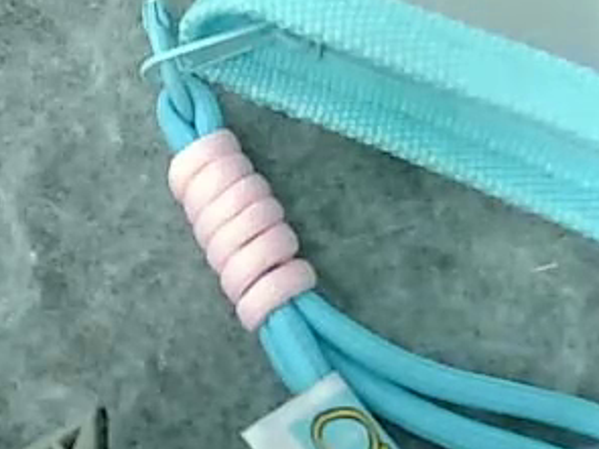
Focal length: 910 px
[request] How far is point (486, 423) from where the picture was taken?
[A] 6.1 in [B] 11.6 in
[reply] A
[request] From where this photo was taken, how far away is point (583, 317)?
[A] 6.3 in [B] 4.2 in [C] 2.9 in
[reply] A
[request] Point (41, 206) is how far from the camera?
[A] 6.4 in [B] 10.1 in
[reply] A
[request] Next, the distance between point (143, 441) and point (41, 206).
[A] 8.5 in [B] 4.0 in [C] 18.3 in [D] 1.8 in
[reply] D
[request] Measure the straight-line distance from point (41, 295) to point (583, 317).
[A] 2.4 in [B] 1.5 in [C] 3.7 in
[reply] C
